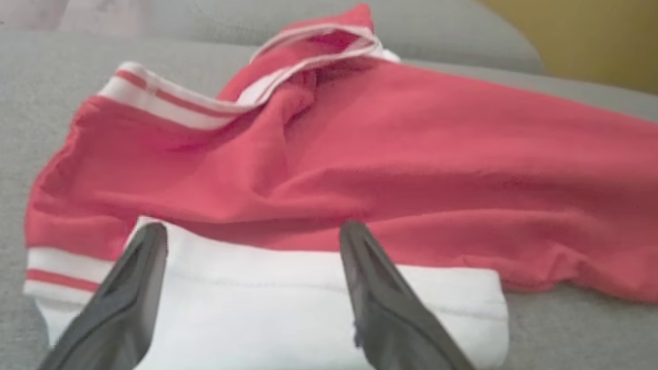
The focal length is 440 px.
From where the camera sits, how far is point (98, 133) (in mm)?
146

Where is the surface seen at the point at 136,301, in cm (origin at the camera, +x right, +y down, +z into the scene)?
(-3.5, 2.1, 7.5)

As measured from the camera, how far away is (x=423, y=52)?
60.2 cm

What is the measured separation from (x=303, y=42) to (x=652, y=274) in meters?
0.205

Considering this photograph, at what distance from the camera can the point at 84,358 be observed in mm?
63

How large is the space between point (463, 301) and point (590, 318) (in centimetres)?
7.3

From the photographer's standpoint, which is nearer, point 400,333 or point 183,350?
point 400,333

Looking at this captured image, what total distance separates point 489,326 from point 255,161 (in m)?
0.104

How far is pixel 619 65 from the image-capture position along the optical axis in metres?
0.713

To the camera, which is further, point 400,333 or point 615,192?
point 615,192

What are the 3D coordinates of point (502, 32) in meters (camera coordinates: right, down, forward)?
(0.257, -0.229, 0.711)

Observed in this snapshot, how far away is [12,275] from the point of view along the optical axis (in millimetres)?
132

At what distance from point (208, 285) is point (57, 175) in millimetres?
64

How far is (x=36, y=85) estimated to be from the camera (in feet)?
0.732

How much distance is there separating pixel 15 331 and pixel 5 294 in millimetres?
15

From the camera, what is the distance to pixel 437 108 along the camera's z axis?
0.238m

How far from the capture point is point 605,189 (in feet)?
0.737

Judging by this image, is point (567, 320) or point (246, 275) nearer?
point (246, 275)

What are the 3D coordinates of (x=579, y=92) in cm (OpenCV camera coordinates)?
(23.6, -8.8, 46.1)

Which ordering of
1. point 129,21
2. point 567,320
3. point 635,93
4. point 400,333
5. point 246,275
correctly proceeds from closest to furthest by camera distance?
1. point 400,333
2. point 246,275
3. point 567,320
4. point 635,93
5. point 129,21

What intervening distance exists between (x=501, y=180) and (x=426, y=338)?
5.93 inches

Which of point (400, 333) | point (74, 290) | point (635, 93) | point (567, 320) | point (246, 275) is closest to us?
point (400, 333)

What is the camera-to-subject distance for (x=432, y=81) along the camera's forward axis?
247 millimetres
